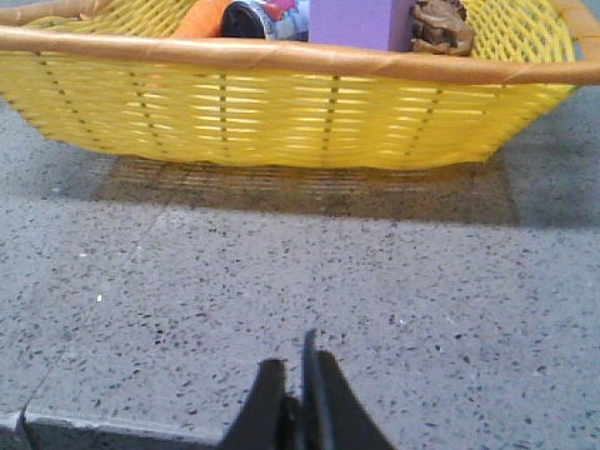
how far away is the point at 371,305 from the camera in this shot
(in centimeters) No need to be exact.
23 cm.

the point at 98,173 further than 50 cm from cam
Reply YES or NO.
NO.

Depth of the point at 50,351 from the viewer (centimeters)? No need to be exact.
21 cm.

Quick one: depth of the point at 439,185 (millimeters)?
314 mm.

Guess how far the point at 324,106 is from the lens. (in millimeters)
255 mm.

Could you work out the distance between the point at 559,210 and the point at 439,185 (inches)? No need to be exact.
2 in.

